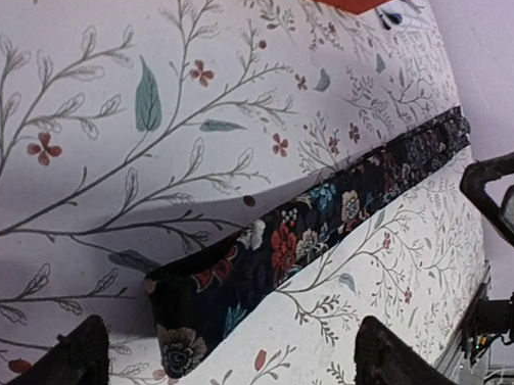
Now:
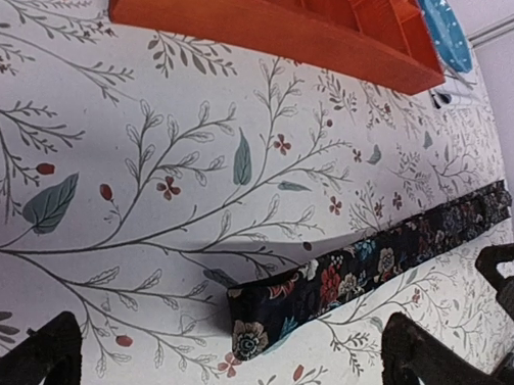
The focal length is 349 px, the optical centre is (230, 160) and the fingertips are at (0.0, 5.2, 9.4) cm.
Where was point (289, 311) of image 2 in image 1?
[232, 299]
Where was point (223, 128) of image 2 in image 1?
[117, 58]
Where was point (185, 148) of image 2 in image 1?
[64, 91]
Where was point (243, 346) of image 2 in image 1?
[173, 360]
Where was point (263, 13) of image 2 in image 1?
out of view
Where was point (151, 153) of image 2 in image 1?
[16, 105]
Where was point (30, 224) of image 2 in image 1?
out of view
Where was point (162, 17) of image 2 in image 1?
out of view
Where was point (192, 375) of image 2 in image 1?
out of view
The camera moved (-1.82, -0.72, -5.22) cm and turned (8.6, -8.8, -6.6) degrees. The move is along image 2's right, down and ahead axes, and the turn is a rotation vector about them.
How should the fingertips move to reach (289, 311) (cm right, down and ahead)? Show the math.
Same point in image 1: (232, 299)
Lens distortion: too large to triangulate
Depth by eye ≈ 16.3 cm
Right of the camera ≈ 3.0 cm
Down from the camera ≈ 7.6 cm
From the fingertips = (right, down, depth) - fingertips = (3.0, 7.6, 16.3) - (0.0, 5.2, 9.4) = (3.0, 2.4, 6.9) cm
Between the fingers? no
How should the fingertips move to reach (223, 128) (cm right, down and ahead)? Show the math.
Same point in image 1: (117, 58)
Lens distortion: too large to triangulate
Depth by eye ≈ 20.5 cm
Right of the camera = (x - centre x) * depth / focal length = (223 - 230) * 20.5 / 349 = -0.4 cm
Down from the camera = (y - centre y) * depth / focal length = (128 - 160) * 20.5 / 349 = -1.9 cm
From the fingertips = (right, down, depth) - fingertips = (-0.4, -1.9, 20.5) - (0.0, 5.2, 9.4) = (-0.4, -7.1, 11.1) cm
Between the fingers? no
